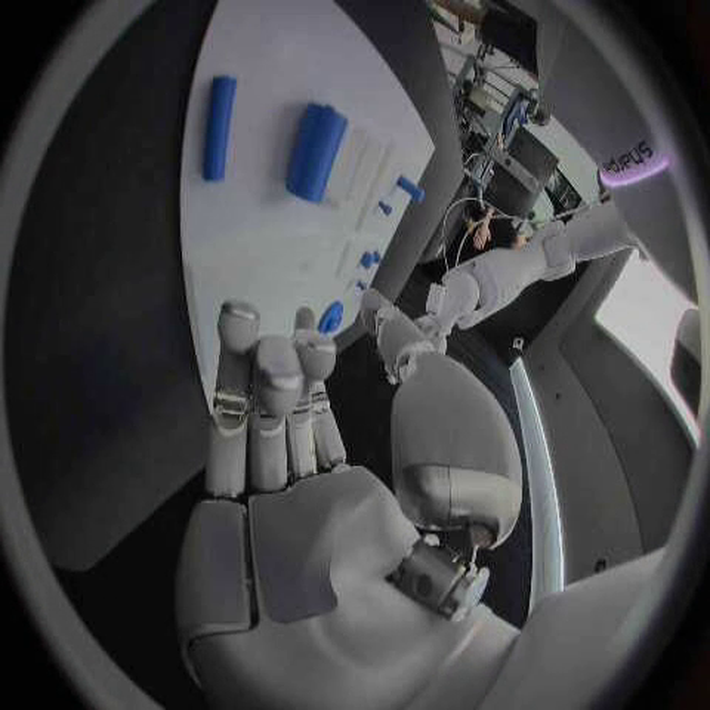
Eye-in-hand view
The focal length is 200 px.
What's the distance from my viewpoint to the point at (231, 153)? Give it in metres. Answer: 0.092 metres from the camera.
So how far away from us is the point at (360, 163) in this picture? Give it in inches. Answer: That's 7.3 inches.
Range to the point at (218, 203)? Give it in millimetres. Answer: The point at (218, 203) sits about 107 millimetres away.
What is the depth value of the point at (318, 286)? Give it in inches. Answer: Approximately 11.3 inches.
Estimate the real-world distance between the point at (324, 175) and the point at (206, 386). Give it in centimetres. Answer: Straight line: 21.2 centimetres.
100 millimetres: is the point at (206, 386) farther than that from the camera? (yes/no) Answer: Yes
